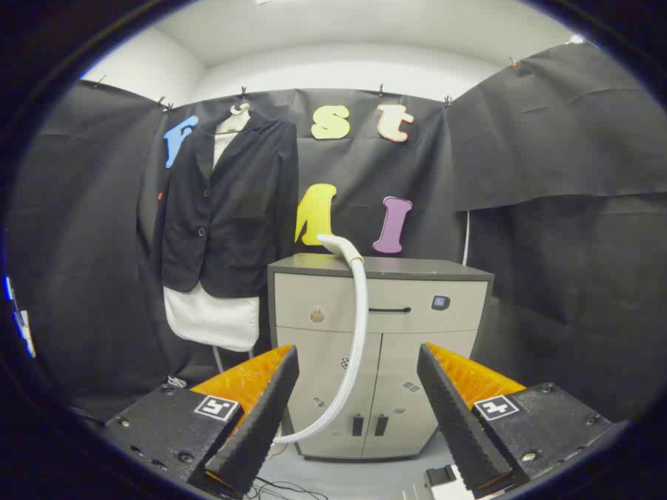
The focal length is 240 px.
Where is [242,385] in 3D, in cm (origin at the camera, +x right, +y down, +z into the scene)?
(-4.6, 7.2, 9.2)

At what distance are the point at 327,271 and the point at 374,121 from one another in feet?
3.29

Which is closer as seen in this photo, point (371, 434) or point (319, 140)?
point (371, 434)

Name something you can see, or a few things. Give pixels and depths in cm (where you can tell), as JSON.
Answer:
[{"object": "white shirt", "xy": [211, 319], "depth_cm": 61.2}, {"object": "grey cabinet", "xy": [399, 311], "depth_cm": 53.3}, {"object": "dark blazer", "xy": [229, 207], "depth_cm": 62.3}, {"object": "white steamer hose", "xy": [359, 319]}]

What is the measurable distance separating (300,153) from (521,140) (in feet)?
3.15

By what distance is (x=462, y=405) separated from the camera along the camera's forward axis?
0.07 meters

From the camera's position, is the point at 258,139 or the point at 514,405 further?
the point at 258,139

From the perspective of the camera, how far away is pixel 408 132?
1075mm

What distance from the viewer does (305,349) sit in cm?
55.5

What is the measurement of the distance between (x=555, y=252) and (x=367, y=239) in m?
0.82

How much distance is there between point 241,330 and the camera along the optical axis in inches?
24.27

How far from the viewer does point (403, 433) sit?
1.972ft

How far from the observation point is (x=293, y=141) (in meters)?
0.68

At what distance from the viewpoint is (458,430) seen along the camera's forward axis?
59 millimetres

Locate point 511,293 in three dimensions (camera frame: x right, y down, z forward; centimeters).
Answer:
(69.9, 19.3, 75.8)

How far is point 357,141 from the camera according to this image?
1.08 metres

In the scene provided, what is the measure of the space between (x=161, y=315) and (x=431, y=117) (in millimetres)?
2029

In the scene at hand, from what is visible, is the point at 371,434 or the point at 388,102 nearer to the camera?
the point at 371,434
